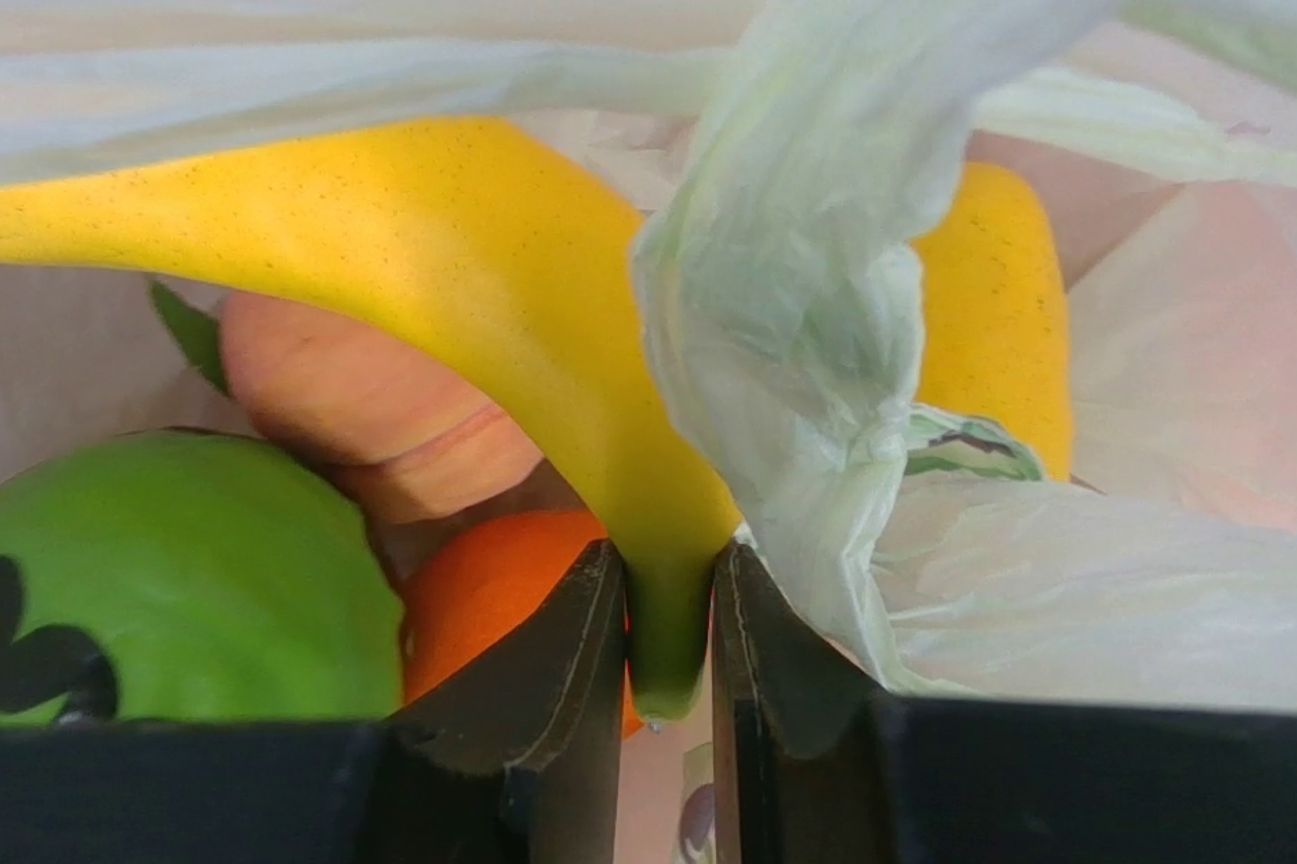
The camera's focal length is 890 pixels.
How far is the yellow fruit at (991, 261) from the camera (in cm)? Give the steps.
Physical size ≈ 6.5 cm
Edges: (990, 164), (994, 418)
Size in pixels = √((994 − 990)² + (418 − 164)²) = 254 px
Depth = focal length × physical size / size in pixels = 890 × 6.5 / 254 = 22.8 cm
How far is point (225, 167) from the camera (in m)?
0.118
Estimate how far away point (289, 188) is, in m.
0.117
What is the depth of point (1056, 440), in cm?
22.4
